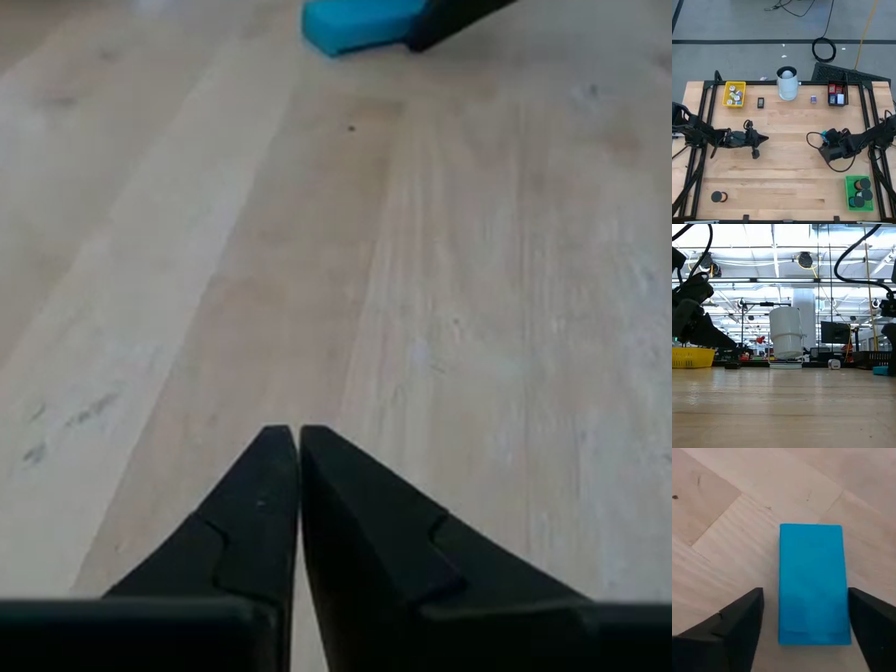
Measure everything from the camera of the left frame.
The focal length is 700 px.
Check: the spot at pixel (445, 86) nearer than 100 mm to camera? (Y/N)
N.

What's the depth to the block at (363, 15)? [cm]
33.2 cm.

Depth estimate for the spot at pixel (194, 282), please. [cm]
21.2 cm.

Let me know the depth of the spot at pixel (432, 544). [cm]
7.0 cm.

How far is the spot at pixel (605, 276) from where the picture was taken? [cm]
22.9 cm.

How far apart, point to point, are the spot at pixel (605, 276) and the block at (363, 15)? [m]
0.181 m.

